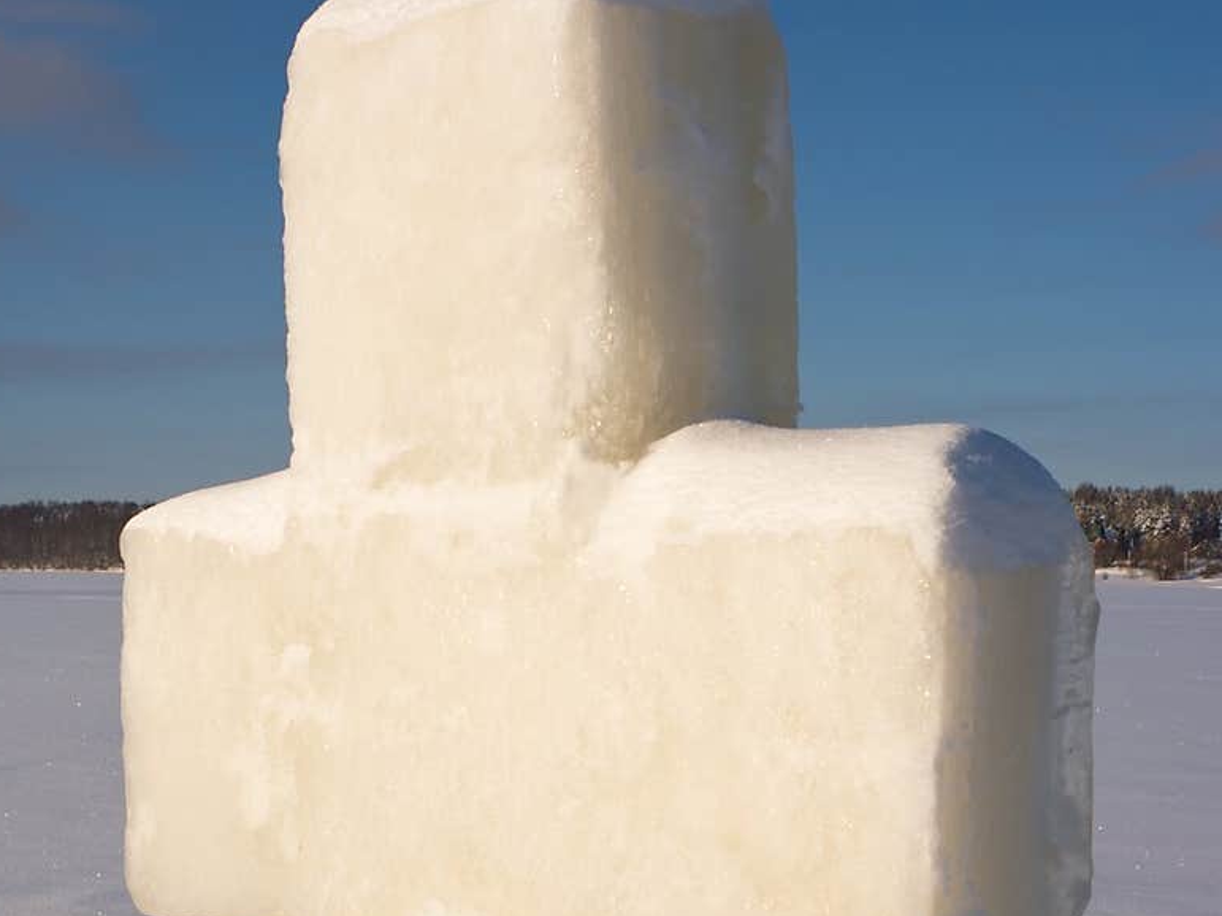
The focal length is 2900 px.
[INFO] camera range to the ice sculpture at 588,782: 3.1 m
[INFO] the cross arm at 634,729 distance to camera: 3.1 m
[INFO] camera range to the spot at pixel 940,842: 2.9 m
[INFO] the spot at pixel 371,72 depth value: 3.4 m
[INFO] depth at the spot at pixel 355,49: 3.4 m
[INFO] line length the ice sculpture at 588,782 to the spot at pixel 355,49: 0.9 m
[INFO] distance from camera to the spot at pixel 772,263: 3.2 m
